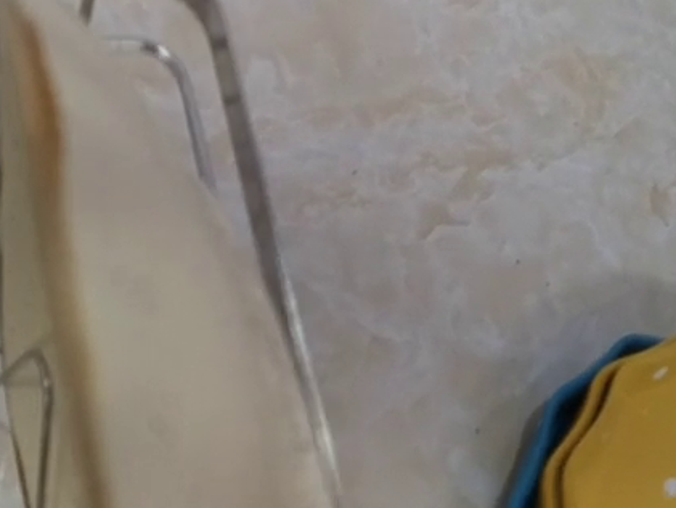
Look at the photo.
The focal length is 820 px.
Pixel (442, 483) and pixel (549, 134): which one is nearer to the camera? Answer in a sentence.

Pixel (442, 483) is the nearer one.

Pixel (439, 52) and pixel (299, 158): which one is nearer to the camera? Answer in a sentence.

Pixel (299, 158) is the nearer one.

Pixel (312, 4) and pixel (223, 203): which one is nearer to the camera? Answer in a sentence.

Pixel (223, 203) is the nearer one.

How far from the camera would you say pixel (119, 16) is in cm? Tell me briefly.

32.4 cm or so.

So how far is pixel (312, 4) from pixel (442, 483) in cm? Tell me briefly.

Estimated: 21.7 cm.

